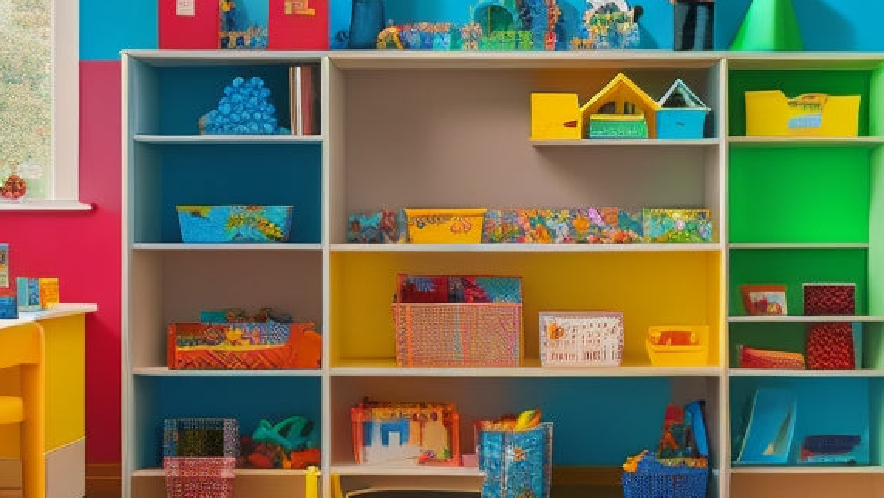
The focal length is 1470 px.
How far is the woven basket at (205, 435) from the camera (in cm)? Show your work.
Edges: (162, 437), (239, 437)
Real size: about 30.7 cm
Size in pixels = 239 - 162 = 77 px
Distance = focal length * real size / size in pixels = 1470 * 30.7 / 77 = 586.1 cm
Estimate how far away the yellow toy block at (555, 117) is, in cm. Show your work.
Edges: (530, 117), (581, 117)
Real size: about 19.8 cm
Size in pixels = 581 - 530 = 51 px
Distance = focal length * real size / size in pixels = 1470 * 19.8 / 51 = 570.7 cm
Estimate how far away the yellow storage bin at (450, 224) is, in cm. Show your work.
Edges: (405, 226), (484, 226)
Real size: about 30.2 cm
Size in pixels = 484 - 405 = 79 px
Distance = focal length * real size / size in pixels = 1470 * 30.2 / 79 = 561.9 cm
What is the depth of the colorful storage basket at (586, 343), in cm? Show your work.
Edges: (538, 339), (624, 339)
Real size: about 32.9 cm
Size in pixels = 624 - 538 = 86 px
Distance = focal length * real size / size in pixels = 1470 * 32.9 / 86 = 562.4 cm
